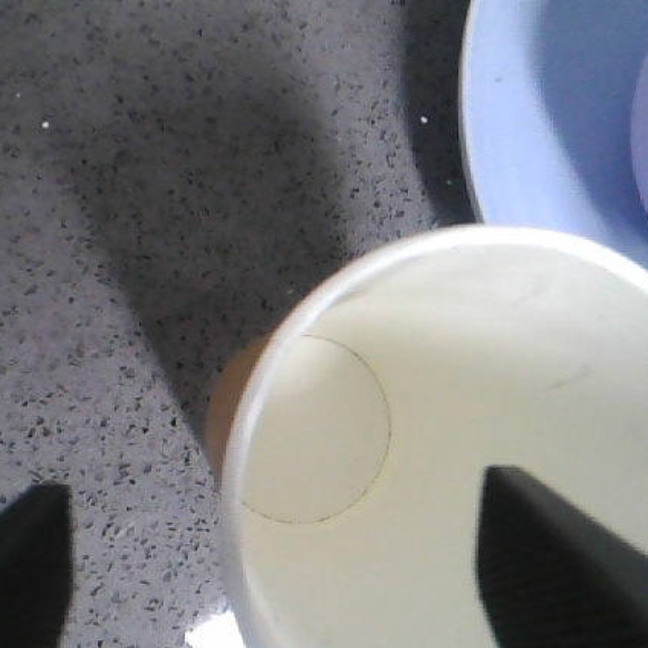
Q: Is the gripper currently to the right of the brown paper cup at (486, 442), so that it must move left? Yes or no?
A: No
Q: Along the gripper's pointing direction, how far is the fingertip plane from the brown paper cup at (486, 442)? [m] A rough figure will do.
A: ~0.06 metres
